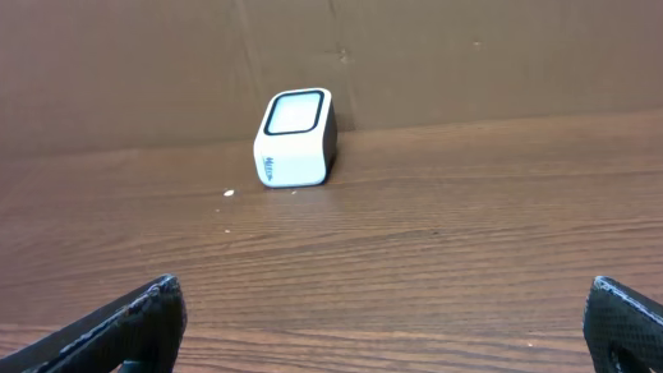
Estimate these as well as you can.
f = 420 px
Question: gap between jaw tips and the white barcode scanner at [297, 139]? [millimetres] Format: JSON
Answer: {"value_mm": 422}

